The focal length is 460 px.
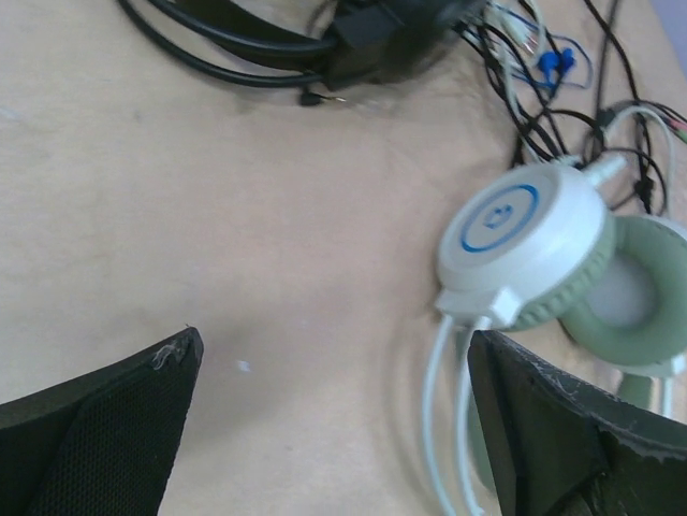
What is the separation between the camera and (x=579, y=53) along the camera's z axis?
1.466 ft

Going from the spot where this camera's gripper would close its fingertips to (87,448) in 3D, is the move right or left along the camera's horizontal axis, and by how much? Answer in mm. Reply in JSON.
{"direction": "left", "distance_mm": 49}

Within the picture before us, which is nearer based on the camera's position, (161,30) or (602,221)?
(602,221)

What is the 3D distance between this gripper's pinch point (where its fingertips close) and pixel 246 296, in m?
0.104

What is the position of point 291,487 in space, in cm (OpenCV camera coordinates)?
(-2.5, 11.1, 22.3)

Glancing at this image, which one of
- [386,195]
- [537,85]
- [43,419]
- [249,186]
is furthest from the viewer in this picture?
[537,85]

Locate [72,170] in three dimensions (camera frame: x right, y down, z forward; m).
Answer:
(-0.125, -0.040, 0.219)

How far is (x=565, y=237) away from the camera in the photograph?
22.0 centimetres

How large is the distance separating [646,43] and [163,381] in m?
0.635

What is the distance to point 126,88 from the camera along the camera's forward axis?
240mm

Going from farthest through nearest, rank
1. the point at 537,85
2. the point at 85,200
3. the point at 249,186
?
1. the point at 537,85
2. the point at 249,186
3. the point at 85,200

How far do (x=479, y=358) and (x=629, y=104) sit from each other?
0.453 meters

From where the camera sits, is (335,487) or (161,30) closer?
(335,487)

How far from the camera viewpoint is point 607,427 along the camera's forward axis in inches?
2.86

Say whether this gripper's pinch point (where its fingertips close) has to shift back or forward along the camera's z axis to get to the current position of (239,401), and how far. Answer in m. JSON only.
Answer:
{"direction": "forward", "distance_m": 0.076}

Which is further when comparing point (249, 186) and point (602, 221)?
point (249, 186)

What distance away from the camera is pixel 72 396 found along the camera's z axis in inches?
3.58

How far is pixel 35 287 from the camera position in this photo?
20.1 centimetres

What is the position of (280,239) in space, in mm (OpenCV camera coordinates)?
(-34, -10, 256)

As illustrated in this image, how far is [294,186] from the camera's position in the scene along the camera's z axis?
0.879 feet

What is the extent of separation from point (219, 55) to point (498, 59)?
0.772 feet

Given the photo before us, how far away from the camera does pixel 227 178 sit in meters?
0.251

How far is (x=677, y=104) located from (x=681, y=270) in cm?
37.5

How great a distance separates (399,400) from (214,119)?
18.7 centimetres

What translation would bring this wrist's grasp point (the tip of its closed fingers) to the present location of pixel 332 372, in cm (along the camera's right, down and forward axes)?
(-0.6, 3.5, 10.0)

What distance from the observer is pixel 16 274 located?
0.199m

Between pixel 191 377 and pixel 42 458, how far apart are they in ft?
0.216
